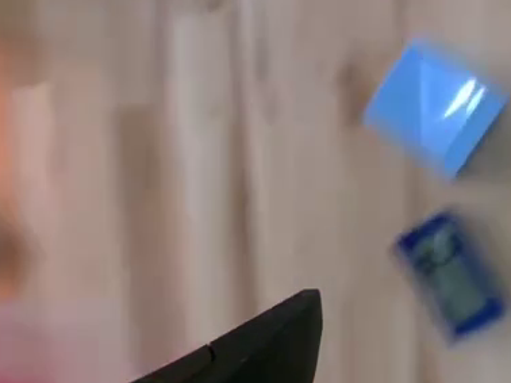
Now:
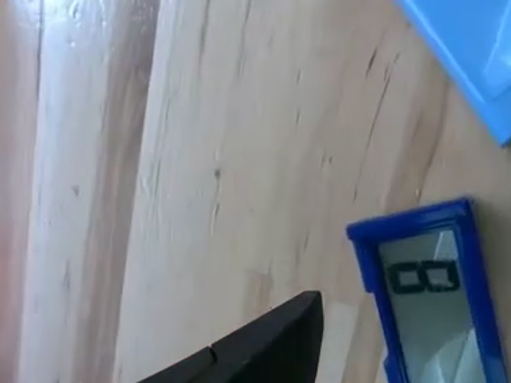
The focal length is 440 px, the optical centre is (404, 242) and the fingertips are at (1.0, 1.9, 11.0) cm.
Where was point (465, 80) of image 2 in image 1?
[425, 156]
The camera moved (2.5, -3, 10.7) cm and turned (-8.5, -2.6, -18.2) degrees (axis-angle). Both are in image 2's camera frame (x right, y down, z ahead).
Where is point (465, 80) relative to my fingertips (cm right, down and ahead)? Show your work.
Match in image 1: (425, 156)
Lens distortion: small
With the camera's turn undone = (425, 156) rotated by (8.5, 2.6, 18.2) degrees = (484, 101)
Shift in y = 101 - 80 = 21 px
Pixels from centre = 101 - 242 = -141 px
Depth = (focal length * move down - pixels from centre * move ahead) / shift = (440 * (-3) - (-141) * 10.7) / 21 = (-1320 - (-1508.7)) / 21 = 188.7 / 21 = 9.0 cm
Right of the camera = (x - centre x) * depth / focal length = (465 - 404) * 9.0 / 440 = 1.2 cm
Down from the camera = (y - centre y) * depth / focal length = (80 - 242) * 9.0 / 440 = -3.3 cm
Offset = (right, down, depth) - fingertips = (1.2, -3.3, 9.0) - (1.0, 1.9, 11.0) = (0.2, -5.2, -2.0) cm
Would closing now pinch that exact spot? no
